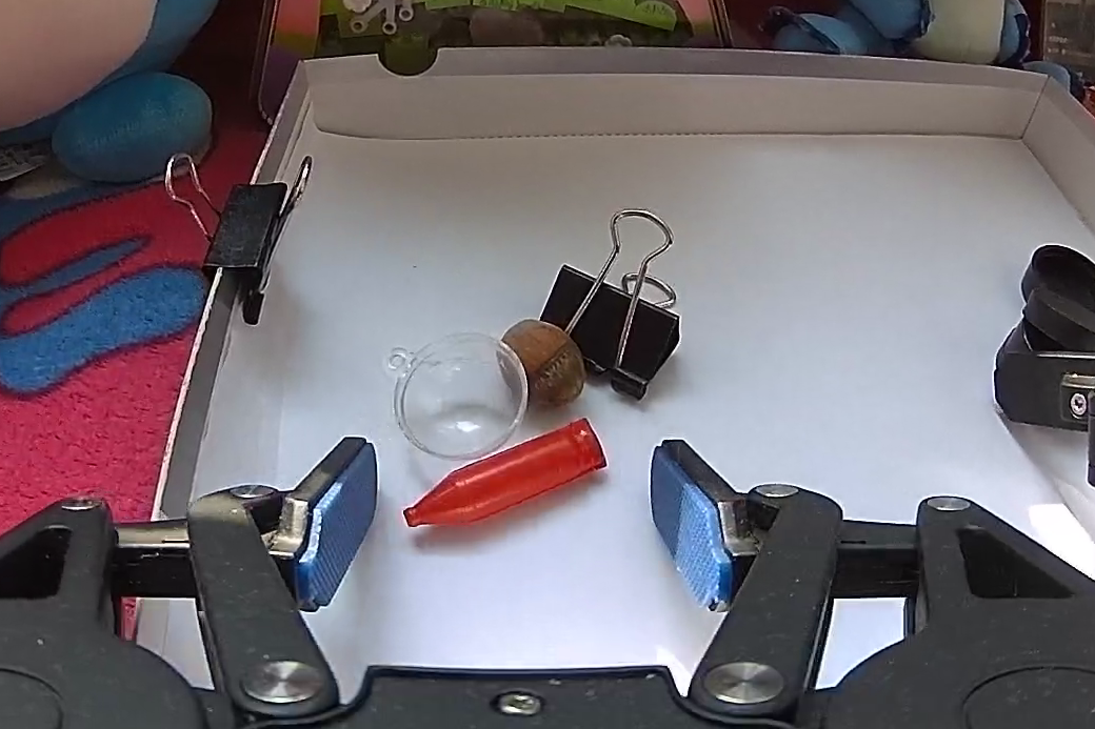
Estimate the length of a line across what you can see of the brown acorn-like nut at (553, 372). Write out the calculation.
True size ≈ 2.2 cm
Edge pixels: (530, 320), (567, 403)
Apparent size = √((567 - 530)² + (403 - 320)²) = 91 px
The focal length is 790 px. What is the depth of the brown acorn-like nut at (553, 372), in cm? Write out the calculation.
Distance from the camera = focal length · true size / apparent size = 790 · 2.2 / 91 = 19.1 cm
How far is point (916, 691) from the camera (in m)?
0.054
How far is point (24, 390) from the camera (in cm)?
18.3
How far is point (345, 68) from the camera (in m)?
0.258
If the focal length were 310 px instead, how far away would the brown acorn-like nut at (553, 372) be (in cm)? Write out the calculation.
Distance from the camera = focal length · true size / apparent size = 310 · 2.2 / 91 = 7.5 cm
